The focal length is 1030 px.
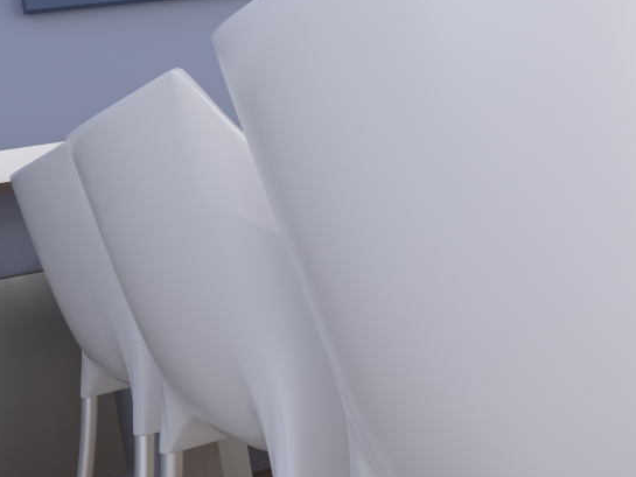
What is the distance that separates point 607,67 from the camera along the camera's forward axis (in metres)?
0.41

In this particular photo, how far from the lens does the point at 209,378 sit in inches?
40.2

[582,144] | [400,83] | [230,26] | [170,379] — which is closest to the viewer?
[582,144]

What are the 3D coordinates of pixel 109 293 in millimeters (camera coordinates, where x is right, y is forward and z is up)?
(-301, 1481, -79)

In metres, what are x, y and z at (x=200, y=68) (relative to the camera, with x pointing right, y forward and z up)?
(-0.30, 2.58, 0.43)

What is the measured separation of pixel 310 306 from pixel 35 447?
5.95 feet

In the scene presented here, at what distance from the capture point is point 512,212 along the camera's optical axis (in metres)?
0.45

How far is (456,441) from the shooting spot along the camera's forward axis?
55cm

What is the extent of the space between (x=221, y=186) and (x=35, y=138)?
161 centimetres

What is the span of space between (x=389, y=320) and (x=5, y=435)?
1.94 m

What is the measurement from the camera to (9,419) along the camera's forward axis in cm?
230

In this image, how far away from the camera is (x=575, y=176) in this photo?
429mm

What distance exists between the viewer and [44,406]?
2334 millimetres

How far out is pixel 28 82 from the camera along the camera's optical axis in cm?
241

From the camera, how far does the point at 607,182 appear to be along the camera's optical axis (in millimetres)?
422

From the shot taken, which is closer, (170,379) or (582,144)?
(582,144)

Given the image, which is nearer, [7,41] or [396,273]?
[396,273]

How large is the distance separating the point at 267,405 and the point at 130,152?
0.27m

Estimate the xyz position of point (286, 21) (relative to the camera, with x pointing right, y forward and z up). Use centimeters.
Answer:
(-2, 52, 11)

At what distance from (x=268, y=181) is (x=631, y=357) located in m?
0.27

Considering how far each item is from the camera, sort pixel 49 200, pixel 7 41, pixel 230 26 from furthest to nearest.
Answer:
pixel 7 41 → pixel 49 200 → pixel 230 26

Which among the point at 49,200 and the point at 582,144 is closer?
the point at 582,144

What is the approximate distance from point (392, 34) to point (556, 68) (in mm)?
80
